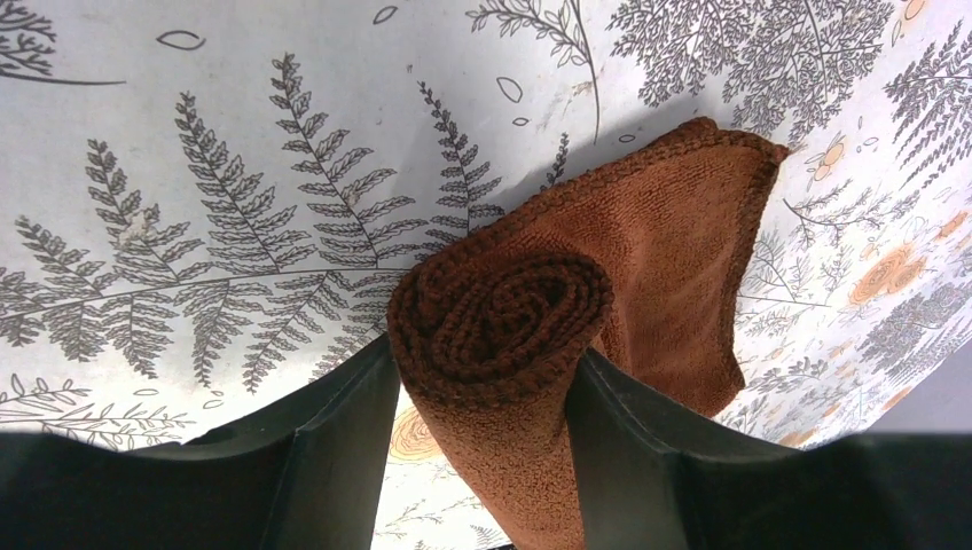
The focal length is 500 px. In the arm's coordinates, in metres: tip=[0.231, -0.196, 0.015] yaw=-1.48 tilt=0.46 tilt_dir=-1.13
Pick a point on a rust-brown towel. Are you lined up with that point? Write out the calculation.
Rust-brown towel: pixel (555, 298)
Spot straight below the gripper: (479, 344)
Gap right in the picture: about 0.019 m
Gap up in the picture: about 0.018 m
Picture right, in the arm's axes = (cos(yaw), sin(yaw)) = (cos(-1.48), sin(-1.48)) = (0.091, -0.996)
Picture up, in the arm's axes = (-sin(yaw), cos(yaw)) = (0.996, 0.091)
Move = gap right * picture right + gap up * picture up = 0.019 * (0.091, -0.996) + 0.018 * (0.996, 0.091) = (0.020, -0.017) m
Goal = tip + move = (0.231, -0.196) + (0.020, -0.017) = (0.251, -0.213) m
Length of the move = sqrt(0.020^2 + (-0.017)^2) = 0.026 m
Lined up (within 0.02 m)? 0.026 >= 0.02, so no
